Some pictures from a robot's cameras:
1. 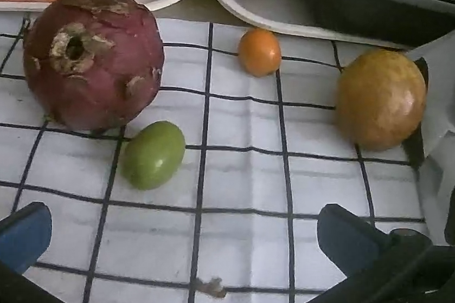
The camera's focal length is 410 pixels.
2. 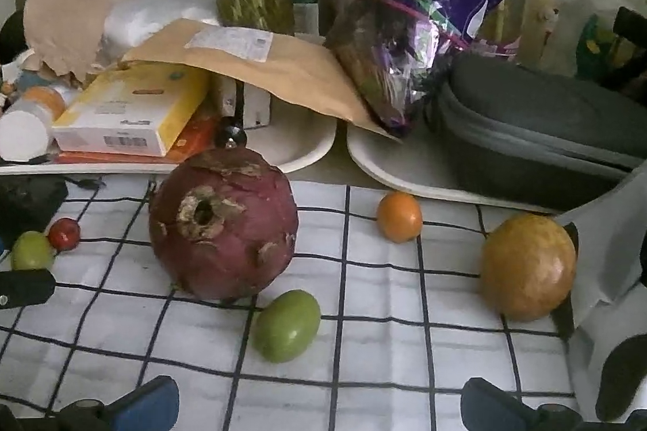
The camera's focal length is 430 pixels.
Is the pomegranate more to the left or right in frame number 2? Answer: left
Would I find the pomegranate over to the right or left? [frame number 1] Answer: left
